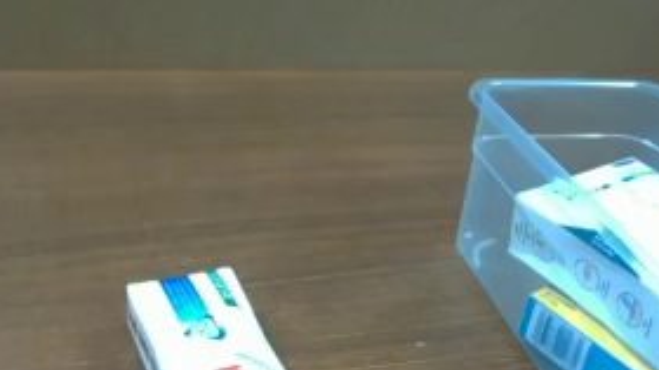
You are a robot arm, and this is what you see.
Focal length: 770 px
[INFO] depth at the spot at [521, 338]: 38.3 centimetres
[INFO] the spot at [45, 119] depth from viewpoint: 52.0 centimetres
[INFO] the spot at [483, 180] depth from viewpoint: 40.7 centimetres
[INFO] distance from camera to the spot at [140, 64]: 60.4 centimetres
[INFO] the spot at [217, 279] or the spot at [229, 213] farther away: the spot at [229, 213]
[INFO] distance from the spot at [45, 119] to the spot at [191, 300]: 24.6 centimetres
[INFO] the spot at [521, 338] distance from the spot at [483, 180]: 8.3 centimetres
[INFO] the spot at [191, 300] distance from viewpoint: 33.7 centimetres
